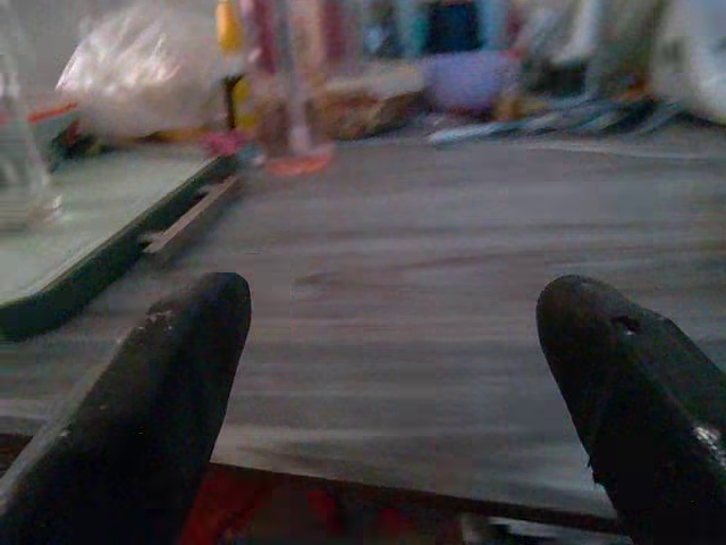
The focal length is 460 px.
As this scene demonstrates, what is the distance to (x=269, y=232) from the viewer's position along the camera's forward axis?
0.313 m

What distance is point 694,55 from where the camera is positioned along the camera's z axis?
0.441 metres

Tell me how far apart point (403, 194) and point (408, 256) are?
0.294 ft

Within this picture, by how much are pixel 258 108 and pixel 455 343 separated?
324 mm

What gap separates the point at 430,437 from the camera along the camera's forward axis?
16.9 centimetres

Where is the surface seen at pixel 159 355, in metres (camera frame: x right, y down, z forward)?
(-0.030, 0.012, 0.066)

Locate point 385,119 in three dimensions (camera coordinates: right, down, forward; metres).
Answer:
(0.019, -0.164, 0.505)

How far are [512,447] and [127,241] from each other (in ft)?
0.829

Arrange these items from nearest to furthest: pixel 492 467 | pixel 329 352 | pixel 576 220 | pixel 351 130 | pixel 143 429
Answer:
pixel 143 429
pixel 492 467
pixel 329 352
pixel 576 220
pixel 351 130

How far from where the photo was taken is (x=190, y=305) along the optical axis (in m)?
0.079

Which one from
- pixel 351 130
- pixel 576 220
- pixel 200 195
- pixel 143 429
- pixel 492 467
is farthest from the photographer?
pixel 351 130

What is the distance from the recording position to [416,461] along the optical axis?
162 millimetres

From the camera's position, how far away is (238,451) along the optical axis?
0.170m

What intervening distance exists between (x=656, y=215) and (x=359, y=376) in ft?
0.748

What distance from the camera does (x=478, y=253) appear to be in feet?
0.888

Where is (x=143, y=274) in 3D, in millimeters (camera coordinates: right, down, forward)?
(-135, 2, 279)

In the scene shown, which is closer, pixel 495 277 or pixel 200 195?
pixel 495 277

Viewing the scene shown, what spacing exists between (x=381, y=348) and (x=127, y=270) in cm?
17.4

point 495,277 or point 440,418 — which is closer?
point 440,418

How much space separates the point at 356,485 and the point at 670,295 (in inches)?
6.95

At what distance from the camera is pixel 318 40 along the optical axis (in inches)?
16.46

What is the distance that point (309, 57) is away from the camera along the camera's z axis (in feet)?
1.345
